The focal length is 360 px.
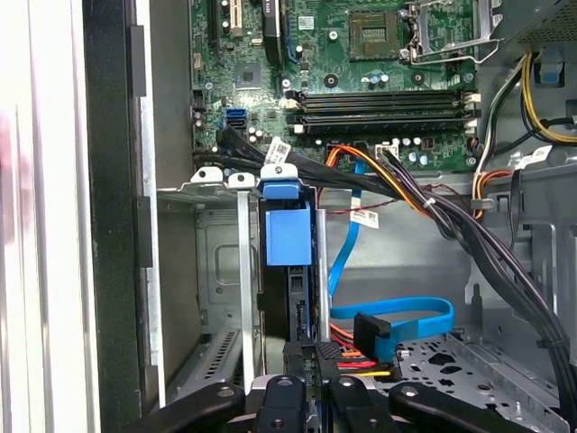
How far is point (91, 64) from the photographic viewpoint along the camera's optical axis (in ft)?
0.500

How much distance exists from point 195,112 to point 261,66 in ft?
0.231

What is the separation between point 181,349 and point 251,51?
24.7 centimetres

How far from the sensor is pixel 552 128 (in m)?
0.314

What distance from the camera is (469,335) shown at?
1.048 feet

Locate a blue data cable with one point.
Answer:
(409, 331)

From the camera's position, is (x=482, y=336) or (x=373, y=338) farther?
(x=482, y=336)

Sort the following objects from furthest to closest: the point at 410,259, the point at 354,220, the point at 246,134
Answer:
the point at 410,259 → the point at 246,134 → the point at 354,220

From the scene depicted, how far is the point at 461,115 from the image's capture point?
0.960 feet

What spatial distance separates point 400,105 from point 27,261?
0.366 meters

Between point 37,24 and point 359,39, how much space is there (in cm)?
29.8

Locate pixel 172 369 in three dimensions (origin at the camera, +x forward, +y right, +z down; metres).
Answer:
(0.219, -0.070, 0.092)

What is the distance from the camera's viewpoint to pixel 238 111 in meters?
0.304

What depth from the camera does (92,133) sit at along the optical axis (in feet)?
0.501

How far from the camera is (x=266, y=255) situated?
0.559 ft

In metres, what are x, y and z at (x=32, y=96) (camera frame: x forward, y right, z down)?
(0.332, -0.239, -0.117)

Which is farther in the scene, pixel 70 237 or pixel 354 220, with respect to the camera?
pixel 70 237

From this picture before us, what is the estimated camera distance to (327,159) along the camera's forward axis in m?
0.273
